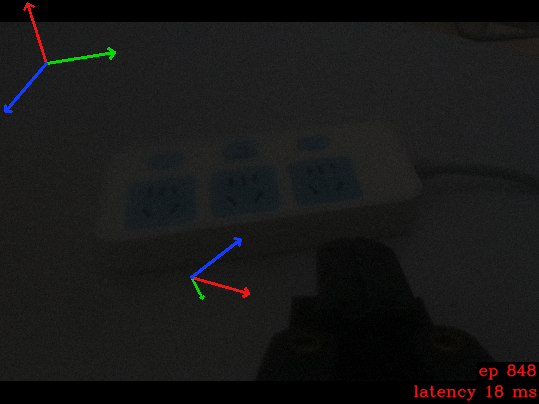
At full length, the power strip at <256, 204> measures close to 165mm.
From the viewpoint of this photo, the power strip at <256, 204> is 213mm away.
